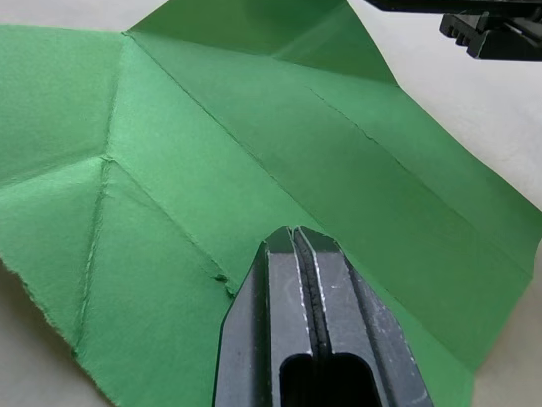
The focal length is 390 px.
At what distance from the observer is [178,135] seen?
0.11 m

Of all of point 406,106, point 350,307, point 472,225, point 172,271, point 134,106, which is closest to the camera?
point 350,307

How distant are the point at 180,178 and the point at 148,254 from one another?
2.5cm

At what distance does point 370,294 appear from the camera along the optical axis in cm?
6.7

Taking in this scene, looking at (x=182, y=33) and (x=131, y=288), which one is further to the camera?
(x=182, y=33)

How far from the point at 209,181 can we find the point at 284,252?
38 mm

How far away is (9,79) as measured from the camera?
96 millimetres

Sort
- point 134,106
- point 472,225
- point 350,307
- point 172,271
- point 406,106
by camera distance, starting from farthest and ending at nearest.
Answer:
point 406,106 > point 472,225 > point 134,106 > point 172,271 > point 350,307

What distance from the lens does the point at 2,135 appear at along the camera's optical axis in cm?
8.7

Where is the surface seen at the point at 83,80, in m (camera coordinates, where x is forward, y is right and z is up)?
(0.107, -0.051, 0.034)

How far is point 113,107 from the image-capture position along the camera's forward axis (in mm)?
107

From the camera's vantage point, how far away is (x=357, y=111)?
15.6cm

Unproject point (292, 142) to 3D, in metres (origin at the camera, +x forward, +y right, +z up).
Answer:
(0.132, 0.007, 0.020)

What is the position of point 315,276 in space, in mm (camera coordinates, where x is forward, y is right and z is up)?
(70, 8, -13)

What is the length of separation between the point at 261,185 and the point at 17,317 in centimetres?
6.8

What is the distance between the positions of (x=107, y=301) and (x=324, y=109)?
4.08 inches

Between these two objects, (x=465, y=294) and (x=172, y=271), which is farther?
(x=465, y=294)

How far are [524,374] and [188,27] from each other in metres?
0.16

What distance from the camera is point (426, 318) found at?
4.37 inches

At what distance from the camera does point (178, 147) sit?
0.11 meters

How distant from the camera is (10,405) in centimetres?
7.0

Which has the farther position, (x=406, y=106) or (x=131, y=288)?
(x=406, y=106)

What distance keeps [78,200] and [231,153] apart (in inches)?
1.82
